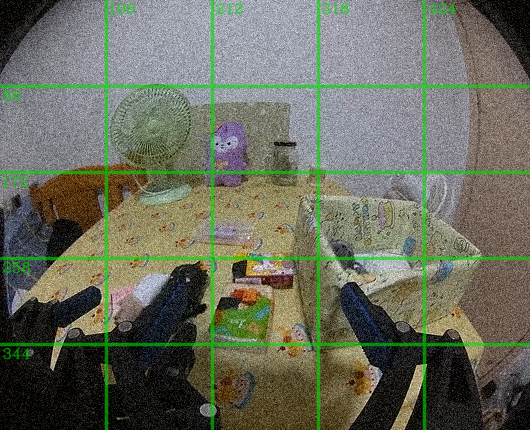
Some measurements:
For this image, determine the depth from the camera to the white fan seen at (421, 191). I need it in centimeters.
About 59 cm.
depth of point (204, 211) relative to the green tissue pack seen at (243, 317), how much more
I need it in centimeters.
About 29 cm.
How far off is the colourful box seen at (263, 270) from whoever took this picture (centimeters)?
About 24 cm.
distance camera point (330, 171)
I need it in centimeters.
About 75 cm.
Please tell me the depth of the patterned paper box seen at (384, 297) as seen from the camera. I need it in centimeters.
About 12 cm.
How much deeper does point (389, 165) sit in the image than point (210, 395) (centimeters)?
About 61 cm.
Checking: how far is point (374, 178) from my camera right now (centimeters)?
About 76 cm.
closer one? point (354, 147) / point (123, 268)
Point (123, 268).
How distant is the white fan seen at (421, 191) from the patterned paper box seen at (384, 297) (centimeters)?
About 71 cm.
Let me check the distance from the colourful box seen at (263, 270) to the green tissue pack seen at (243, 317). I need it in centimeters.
About 8 cm.
